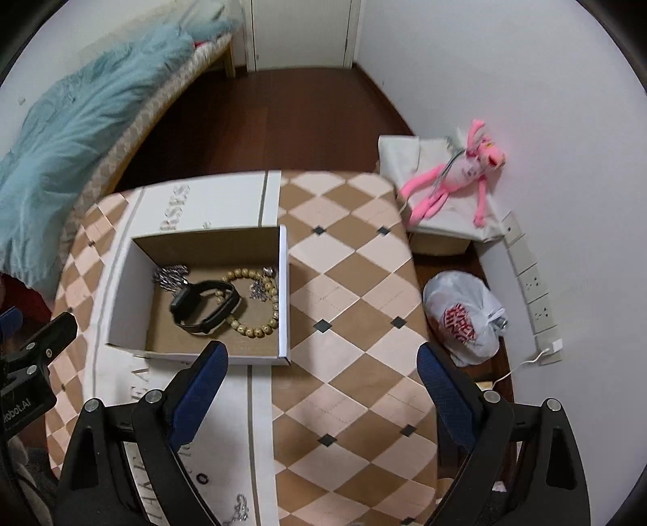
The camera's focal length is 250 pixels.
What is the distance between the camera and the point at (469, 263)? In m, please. roughly 0.768 m
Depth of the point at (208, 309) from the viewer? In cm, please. roughly 25.5 cm
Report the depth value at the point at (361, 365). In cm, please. roughly 24.0 cm
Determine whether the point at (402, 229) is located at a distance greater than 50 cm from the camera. no
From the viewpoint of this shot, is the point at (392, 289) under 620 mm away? yes
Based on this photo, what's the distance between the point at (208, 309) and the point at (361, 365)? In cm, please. roughly 17.5 cm
